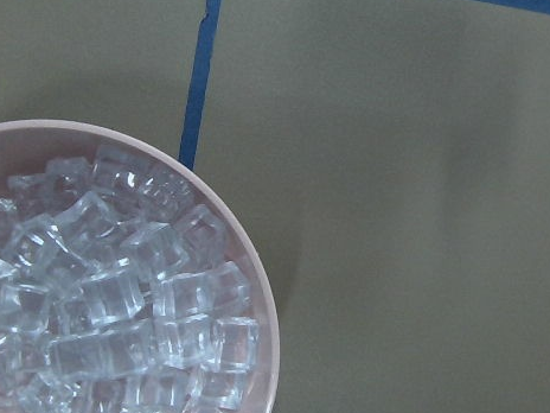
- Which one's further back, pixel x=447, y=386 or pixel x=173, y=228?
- Pixel x=447, y=386.
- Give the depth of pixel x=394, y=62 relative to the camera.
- 331 mm.
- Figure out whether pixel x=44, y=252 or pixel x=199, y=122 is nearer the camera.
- Pixel x=44, y=252.
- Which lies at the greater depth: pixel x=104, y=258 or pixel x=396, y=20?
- Pixel x=396, y=20.
